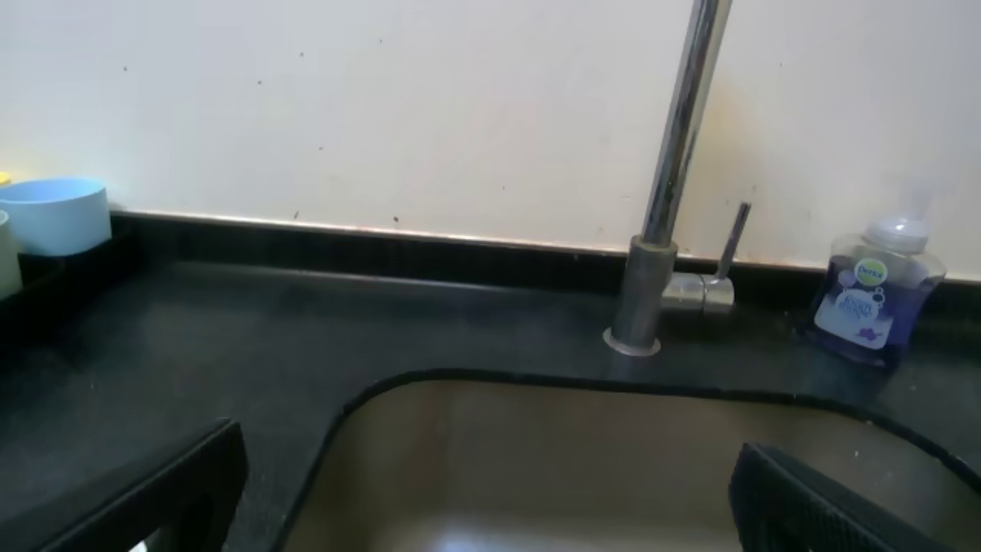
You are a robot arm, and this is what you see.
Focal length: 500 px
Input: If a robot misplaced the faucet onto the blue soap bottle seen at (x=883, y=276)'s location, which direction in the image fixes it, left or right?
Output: Left
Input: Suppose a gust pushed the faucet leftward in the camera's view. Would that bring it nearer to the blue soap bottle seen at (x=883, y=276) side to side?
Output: No
